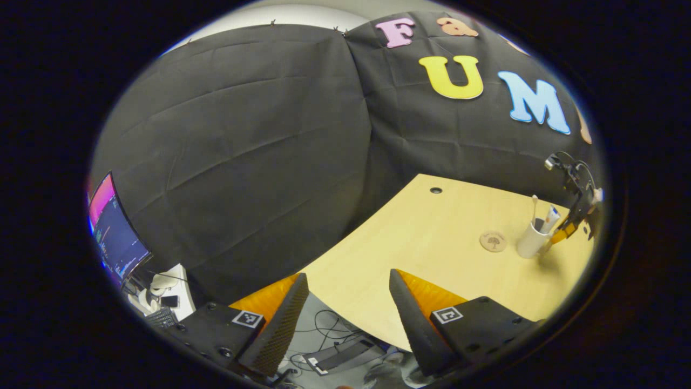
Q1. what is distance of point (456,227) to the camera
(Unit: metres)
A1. 0.483

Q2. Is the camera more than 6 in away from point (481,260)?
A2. Yes.

